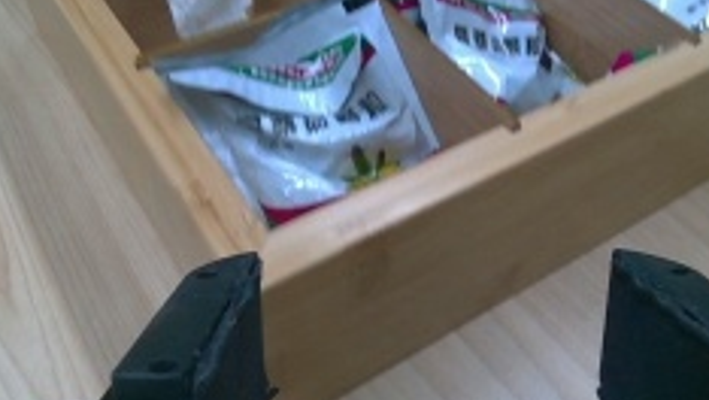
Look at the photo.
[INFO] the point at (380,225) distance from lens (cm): 14.5
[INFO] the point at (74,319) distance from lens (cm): 21.3
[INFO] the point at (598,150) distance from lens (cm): 18.0
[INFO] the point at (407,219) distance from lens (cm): 14.8
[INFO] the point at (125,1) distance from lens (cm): 23.9
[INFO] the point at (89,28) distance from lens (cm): 19.0
